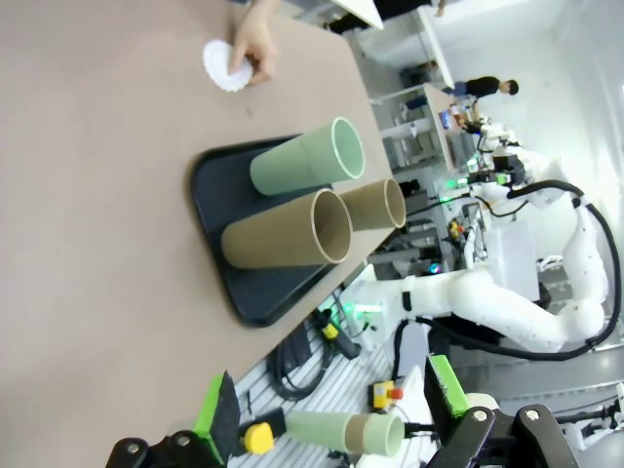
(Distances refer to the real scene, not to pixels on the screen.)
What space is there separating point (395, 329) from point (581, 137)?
14.379 ft

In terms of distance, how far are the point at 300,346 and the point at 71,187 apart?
1.963 ft

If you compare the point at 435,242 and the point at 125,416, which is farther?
the point at 435,242

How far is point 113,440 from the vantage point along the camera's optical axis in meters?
0.290

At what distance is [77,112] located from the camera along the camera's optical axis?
31.4cm

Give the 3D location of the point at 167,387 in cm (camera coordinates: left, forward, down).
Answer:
(16.7, 36.3, 17.0)

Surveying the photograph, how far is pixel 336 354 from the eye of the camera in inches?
36.01

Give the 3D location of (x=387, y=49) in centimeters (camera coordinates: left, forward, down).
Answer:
(-83.6, 346.5, -211.0)

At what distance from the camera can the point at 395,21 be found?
10.829 feet

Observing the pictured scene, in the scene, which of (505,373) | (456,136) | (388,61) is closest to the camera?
(456,136)

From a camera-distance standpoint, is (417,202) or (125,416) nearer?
(125,416)

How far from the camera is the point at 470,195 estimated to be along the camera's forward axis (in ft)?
7.118

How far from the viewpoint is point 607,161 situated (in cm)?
300.4

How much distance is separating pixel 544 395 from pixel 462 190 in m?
2.318

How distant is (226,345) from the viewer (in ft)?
1.471

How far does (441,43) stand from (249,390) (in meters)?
4.206

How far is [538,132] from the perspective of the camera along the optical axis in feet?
12.643

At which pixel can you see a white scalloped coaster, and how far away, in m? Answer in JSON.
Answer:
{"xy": [225, 68], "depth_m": 0.523}
